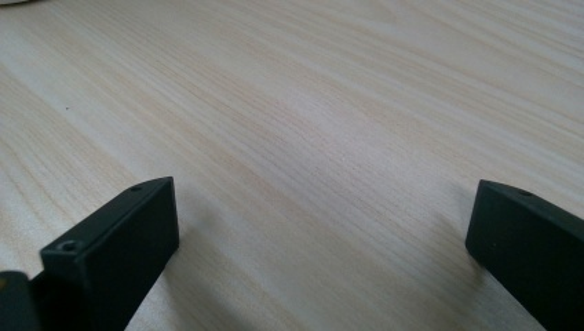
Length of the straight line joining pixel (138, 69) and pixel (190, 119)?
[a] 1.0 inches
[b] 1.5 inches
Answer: b
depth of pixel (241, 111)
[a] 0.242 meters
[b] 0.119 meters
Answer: b
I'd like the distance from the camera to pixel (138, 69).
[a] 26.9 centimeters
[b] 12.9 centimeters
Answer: b
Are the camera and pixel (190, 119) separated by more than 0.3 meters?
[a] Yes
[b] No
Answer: b
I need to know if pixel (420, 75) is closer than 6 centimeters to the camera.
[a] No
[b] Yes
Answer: a
